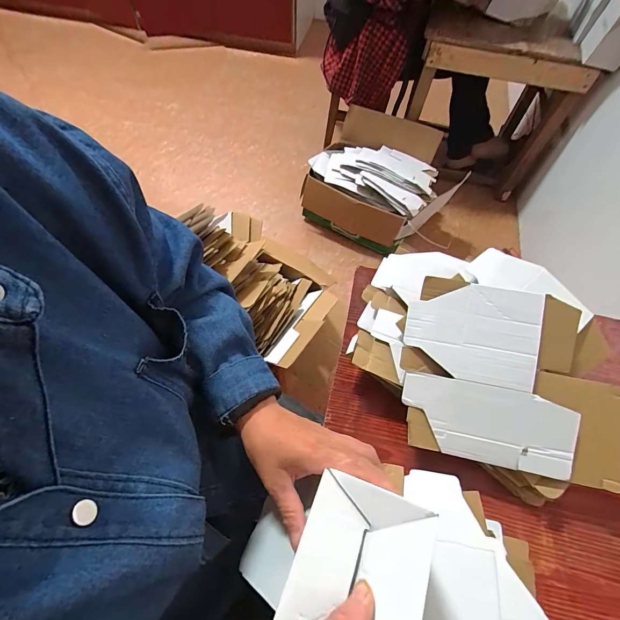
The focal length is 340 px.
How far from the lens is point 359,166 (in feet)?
3.995

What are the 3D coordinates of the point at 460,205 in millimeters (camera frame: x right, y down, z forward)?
(676, -470, 1540)

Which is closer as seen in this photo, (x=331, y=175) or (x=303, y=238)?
(x=331, y=175)

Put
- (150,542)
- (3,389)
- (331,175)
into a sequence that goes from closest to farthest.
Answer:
(3,389)
(150,542)
(331,175)

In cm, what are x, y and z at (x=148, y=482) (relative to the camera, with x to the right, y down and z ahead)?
(-12.1, 12.9, 25.6)

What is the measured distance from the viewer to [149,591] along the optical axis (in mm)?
231

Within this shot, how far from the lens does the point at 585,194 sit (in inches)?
57.97

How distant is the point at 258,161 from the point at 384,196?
65.5cm

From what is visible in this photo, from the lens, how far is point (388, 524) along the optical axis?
26.4 centimetres

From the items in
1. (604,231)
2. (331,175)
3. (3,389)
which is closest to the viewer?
(3,389)

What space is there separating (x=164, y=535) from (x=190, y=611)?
177 mm

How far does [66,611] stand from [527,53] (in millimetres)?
1568

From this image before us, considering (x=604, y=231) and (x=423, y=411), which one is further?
(x=604, y=231)

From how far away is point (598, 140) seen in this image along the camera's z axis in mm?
1276

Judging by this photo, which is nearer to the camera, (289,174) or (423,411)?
(423,411)

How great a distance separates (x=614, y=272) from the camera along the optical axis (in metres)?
1.641

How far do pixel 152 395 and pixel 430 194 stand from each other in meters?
1.246

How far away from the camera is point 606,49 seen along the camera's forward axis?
102.1 cm

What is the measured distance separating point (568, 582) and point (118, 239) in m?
0.562

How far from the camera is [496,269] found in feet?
1.479

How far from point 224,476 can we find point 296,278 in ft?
1.781

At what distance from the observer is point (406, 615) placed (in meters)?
0.237

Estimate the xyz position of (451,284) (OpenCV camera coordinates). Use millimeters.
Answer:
(166, -30, 404)
